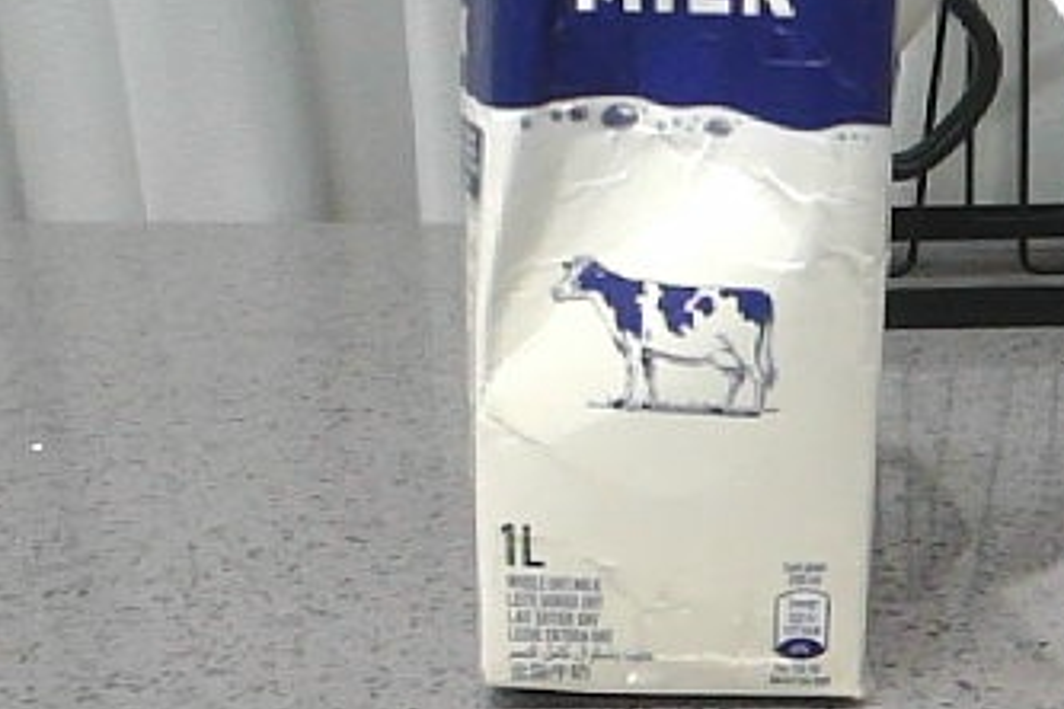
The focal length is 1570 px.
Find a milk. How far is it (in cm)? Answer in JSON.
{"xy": [678, 33], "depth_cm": 25.1}
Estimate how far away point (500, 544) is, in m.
0.285
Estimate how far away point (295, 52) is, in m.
0.664
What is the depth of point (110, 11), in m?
0.649
